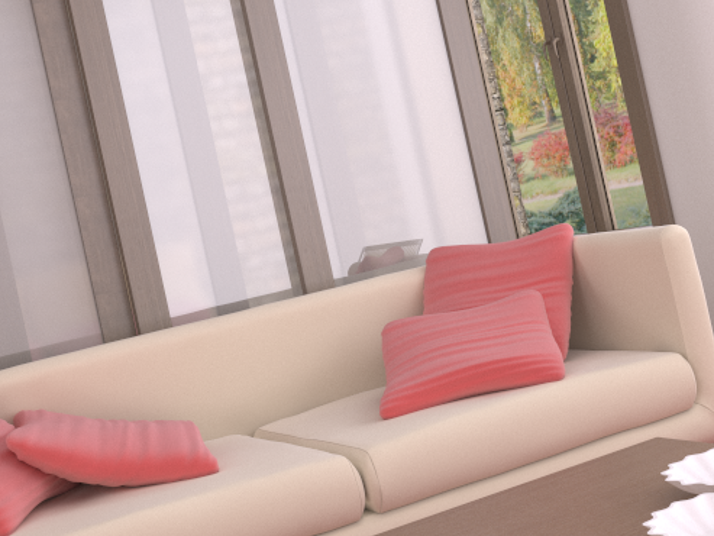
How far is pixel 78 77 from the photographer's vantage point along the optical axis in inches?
153

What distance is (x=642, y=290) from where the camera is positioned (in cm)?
354

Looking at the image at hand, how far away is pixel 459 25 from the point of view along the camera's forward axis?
4360 millimetres

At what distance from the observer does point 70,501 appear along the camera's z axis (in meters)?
3.11

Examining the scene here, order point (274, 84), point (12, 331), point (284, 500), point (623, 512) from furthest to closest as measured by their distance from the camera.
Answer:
point (274, 84)
point (12, 331)
point (284, 500)
point (623, 512)

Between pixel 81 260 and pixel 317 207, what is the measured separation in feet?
2.48

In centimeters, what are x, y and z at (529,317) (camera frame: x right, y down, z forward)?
(47, 14, 353)

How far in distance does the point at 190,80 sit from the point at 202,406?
3.42 feet

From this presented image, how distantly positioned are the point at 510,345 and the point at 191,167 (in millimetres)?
1231

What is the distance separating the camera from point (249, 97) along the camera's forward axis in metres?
4.09

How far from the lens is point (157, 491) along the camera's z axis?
2996 millimetres

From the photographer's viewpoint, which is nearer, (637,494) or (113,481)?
(637,494)

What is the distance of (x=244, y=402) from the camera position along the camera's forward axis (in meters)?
3.72

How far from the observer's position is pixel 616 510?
2.20 meters

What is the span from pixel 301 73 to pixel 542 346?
132 cm

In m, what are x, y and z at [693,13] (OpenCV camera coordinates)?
(1.31, -0.99, 4.92)

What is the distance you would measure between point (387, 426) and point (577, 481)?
0.83 metres

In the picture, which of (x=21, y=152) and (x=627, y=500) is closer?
(x=627, y=500)

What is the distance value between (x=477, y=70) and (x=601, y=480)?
2236mm

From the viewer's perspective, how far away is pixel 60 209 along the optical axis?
3874 mm

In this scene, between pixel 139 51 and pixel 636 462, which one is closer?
pixel 636 462

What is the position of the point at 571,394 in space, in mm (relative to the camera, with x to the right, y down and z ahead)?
(537, 316, 3233)

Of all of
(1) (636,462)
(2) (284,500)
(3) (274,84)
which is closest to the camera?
(1) (636,462)
